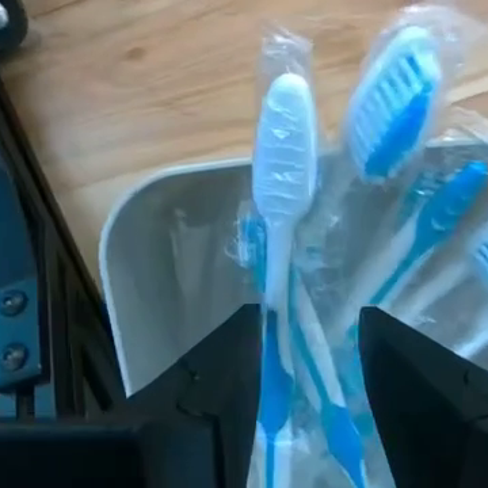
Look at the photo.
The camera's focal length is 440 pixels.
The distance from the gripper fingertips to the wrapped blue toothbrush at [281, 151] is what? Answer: Around 4.3 cm to the wrapped blue toothbrush at [281, 151].
